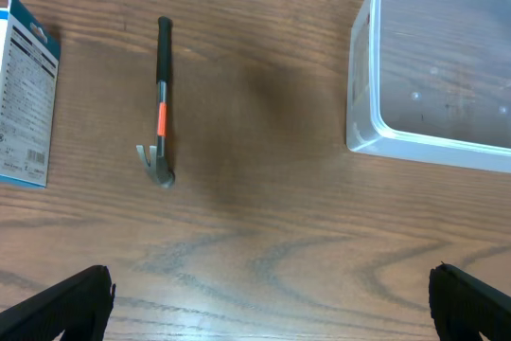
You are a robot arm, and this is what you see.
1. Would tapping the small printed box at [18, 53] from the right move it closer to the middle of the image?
No.
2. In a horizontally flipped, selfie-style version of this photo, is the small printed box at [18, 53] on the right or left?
Right.
